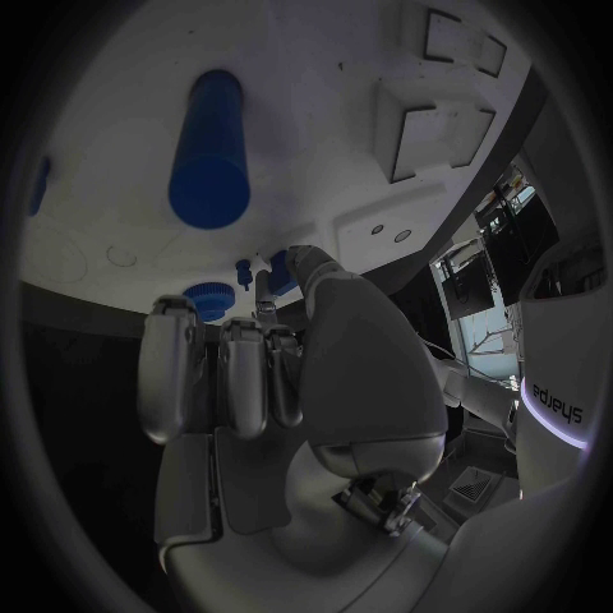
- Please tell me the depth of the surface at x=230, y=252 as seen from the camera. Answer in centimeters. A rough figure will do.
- around 13 centimeters
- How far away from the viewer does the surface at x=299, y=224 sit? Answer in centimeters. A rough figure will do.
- around 13 centimeters
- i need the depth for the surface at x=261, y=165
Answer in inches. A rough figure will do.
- around 3 inches
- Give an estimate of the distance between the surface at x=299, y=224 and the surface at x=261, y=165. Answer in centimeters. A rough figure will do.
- around 6 centimeters
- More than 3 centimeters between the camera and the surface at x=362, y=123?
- yes
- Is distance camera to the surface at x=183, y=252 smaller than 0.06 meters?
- no
